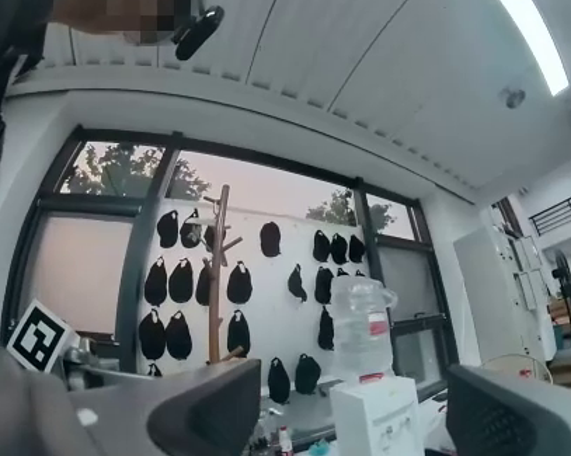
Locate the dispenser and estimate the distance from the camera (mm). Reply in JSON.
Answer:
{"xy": [382, 448], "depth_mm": 501}

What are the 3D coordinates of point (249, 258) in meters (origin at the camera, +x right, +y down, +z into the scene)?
(-0.248, 0.203, 1.452)

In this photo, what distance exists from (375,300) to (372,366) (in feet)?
0.96

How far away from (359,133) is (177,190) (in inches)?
63.43

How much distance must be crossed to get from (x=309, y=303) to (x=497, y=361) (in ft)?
5.72

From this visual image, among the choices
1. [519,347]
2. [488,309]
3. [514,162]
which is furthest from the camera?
[514,162]

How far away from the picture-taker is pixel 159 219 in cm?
138.5

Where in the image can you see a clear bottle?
(359, 326)

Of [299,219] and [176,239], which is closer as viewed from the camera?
[176,239]

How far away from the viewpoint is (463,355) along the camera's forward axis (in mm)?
1289

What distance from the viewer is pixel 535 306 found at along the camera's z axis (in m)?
1.06

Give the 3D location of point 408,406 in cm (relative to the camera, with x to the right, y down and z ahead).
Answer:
(47.9, 75.6, 59.3)

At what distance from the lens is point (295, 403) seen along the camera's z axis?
106.4 cm

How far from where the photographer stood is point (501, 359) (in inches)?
36.77

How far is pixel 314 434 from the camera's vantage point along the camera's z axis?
97.9 centimetres

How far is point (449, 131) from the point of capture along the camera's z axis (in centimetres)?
173.3

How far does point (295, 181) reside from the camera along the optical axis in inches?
76.10

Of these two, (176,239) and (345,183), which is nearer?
(176,239)

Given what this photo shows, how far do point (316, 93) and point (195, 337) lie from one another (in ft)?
6.45
